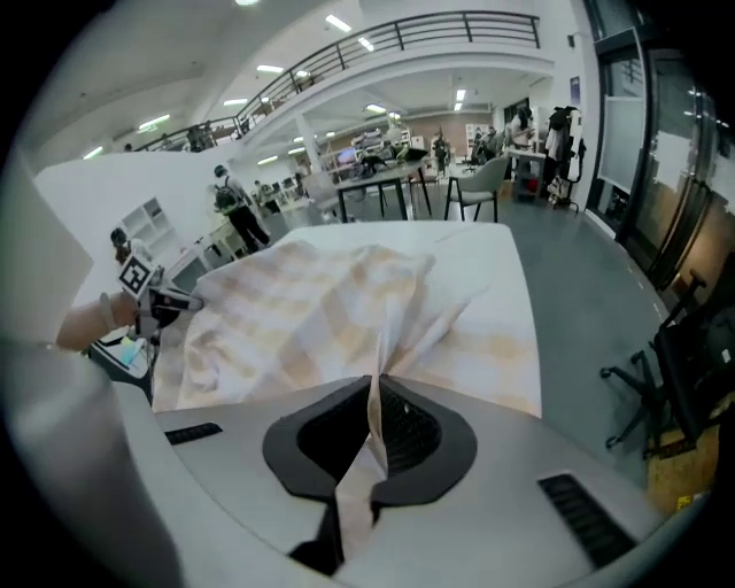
Along the viewing direction, how far away is the point at <465, 192>? No need to be exact.
1.31 m

How far off is the point at <525, 337> from whoever took this picture? No need to be exact.
0.16 m

how far away is the point at <520, 326> from the camera in this shot
No need to be exact.
0.17 m

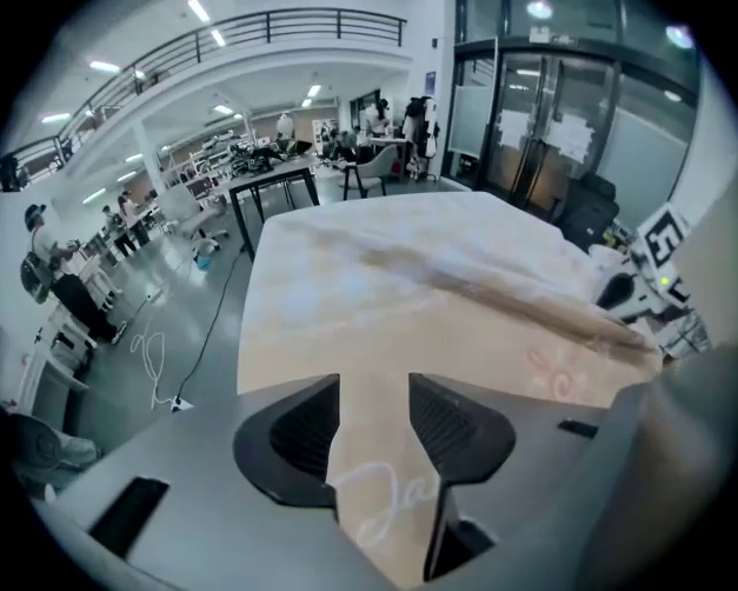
Along the viewing direction, how far away is the point at <240, 304>? No need to be exact.
1.21 m

How far off is the point at <412, 246> from whoever took this picture? No need to be exact.
0.28 m

how far away is the point at <457, 135> from the camera in this shot
No need to be exact.
2.37 m

